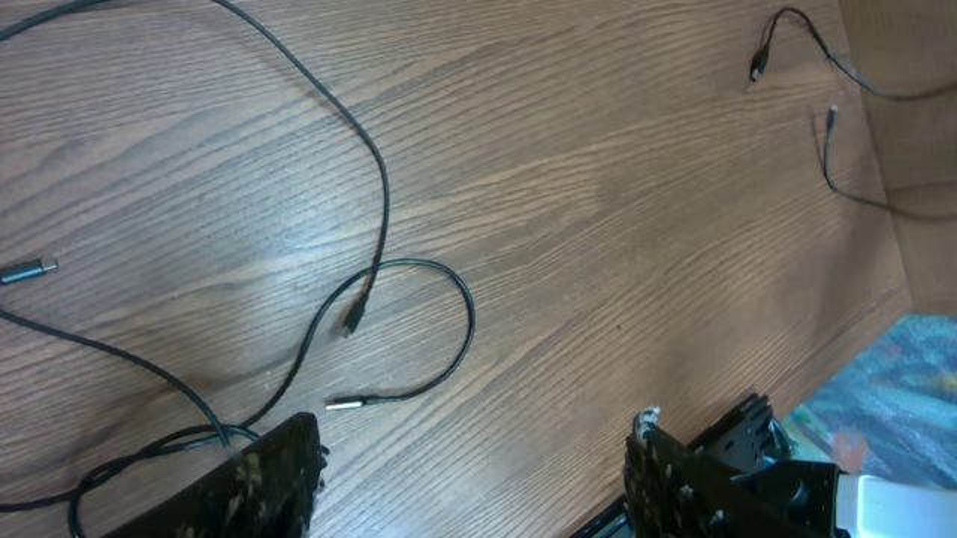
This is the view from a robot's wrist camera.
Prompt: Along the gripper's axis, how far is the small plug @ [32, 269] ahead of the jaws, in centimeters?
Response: about 21.3 centimeters

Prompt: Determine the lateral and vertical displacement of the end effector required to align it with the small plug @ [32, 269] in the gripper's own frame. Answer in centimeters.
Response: left 29.4 centimeters; down 6.7 centimeters

